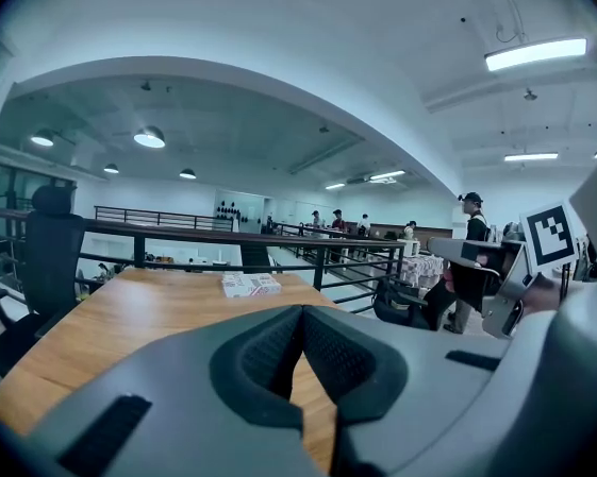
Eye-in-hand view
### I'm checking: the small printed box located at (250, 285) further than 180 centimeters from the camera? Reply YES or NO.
NO.

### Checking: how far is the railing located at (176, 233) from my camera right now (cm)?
89

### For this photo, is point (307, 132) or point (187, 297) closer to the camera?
point (187, 297)

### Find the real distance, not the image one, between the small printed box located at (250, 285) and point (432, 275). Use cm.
384

